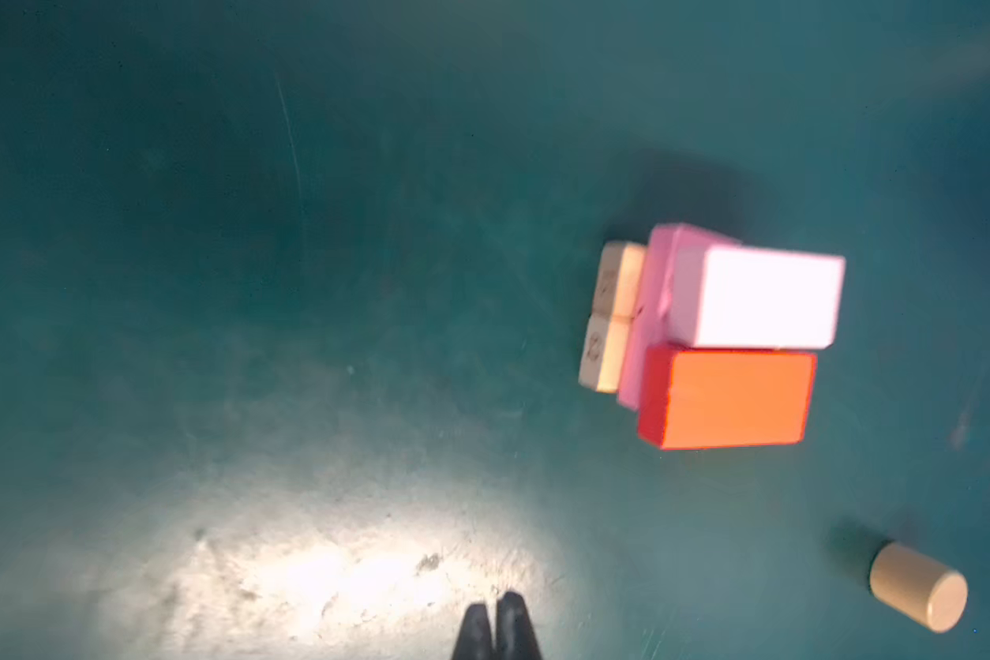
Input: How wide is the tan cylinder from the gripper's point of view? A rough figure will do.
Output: 3 centimetres
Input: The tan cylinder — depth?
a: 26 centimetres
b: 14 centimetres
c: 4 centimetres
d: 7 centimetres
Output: a
